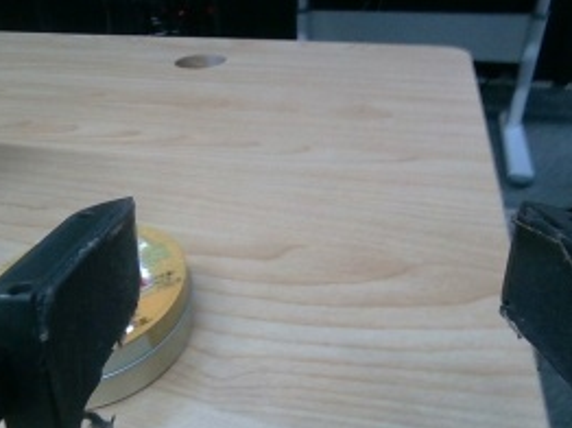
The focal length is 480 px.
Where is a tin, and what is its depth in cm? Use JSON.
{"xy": [149, 313], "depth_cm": 15.2}
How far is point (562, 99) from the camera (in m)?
1.857
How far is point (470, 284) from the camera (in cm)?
19.3
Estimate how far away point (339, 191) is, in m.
0.256
